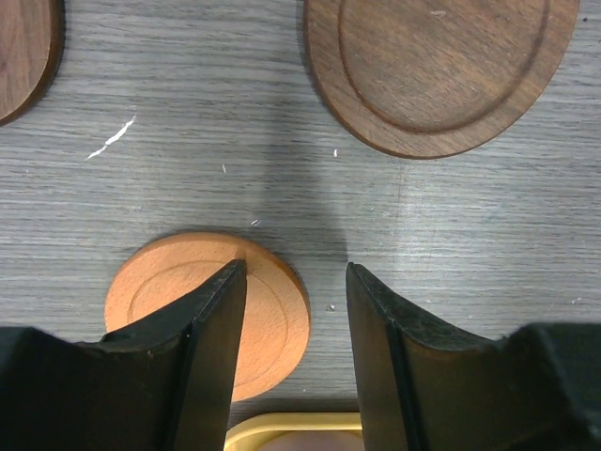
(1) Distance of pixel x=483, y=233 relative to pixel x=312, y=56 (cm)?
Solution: The distance is about 10.2 centimetres.
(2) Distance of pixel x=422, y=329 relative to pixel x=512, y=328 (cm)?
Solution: The distance is about 12.8 centimetres.
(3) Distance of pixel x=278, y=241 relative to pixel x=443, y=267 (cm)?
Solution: The distance is about 7.4 centimetres.
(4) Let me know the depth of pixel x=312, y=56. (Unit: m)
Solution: The camera is 0.120 metres from pixel x=312, y=56.
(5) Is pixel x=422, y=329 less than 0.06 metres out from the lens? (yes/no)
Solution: No
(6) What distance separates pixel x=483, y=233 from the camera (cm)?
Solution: Somewhere near 15.7 centimetres.
